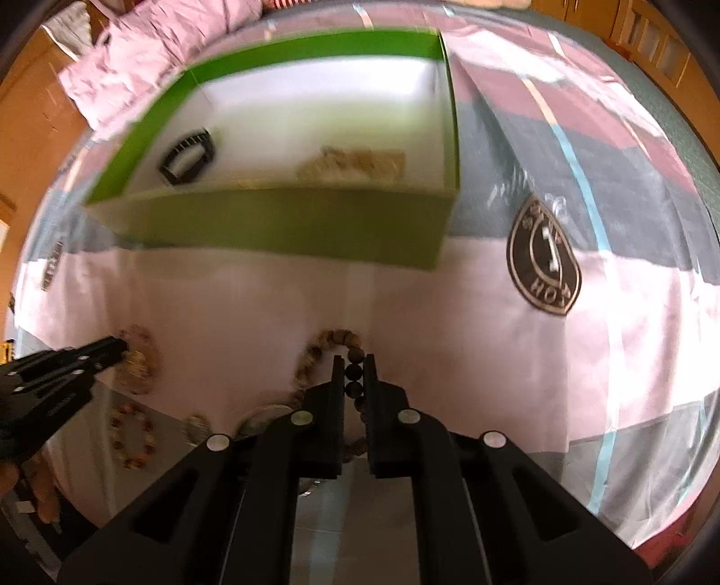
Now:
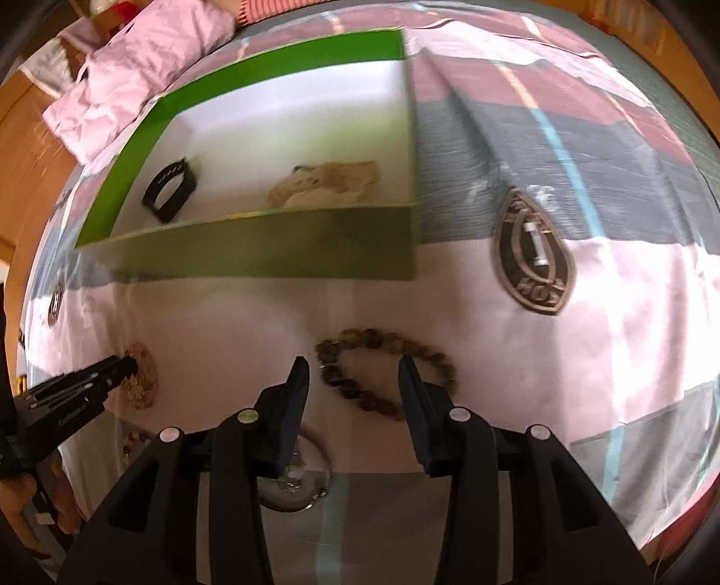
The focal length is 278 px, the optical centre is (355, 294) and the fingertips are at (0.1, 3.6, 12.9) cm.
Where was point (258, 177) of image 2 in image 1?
[282, 155]
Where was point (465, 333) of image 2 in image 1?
[477, 326]
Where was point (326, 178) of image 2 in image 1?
[355, 162]
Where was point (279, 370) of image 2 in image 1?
[287, 353]
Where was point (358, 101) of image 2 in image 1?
[390, 93]
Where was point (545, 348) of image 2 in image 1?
[551, 346]
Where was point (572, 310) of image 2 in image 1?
[576, 316]
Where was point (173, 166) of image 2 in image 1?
[195, 136]
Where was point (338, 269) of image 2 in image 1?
[364, 251]
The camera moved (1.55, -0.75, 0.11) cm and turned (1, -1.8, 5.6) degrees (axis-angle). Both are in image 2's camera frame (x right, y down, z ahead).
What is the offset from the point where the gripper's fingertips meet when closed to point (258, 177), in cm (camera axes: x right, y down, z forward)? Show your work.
Same point in image 1: (282, 155)
Lens distortion: noticeable, but triangulation still works here
Corrected for the turn = (282, 155) rotated by (-1, 1.8, -5.6) degrees = (279, 169)
Shift in x = 279 - 258 = 21 px
Pixels from centre = 279 - 355 = -76 px
Depth = (focal length * move right - pixels from centre * move ahead) / shift = (278 * 1.55 - (-76) * 0.11) / 21 = (430.9 - (-8.36)) / 21 = 439.26 / 21 = 20.9 cm
Right of the camera ~ -8.2 cm
Down from the camera ~ -9.8 cm
From the fingertips = (right, down, depth) - fingertips = (-8.2, -9.8, 20.9) - (0.1, 3.6, 12.9) = (-8.3, -13.4, 8.0) cm
Between the fingers? no
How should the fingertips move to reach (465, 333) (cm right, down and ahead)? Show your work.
Same point in image 1: (477, 326)
Lens distortion: too large to triangulate
Depth ~ 14.0 cm
Right of the camera ~ 5.9 cm
Down from the camera ~ 2.1 cm
From the fingertips = (right, down, depth) - fingertips = (5.9, 2.1, 14.0) - (0.1, 3.6, 12.9) = (5.8, -1.5, 1.1) cm
Between the fingers? no
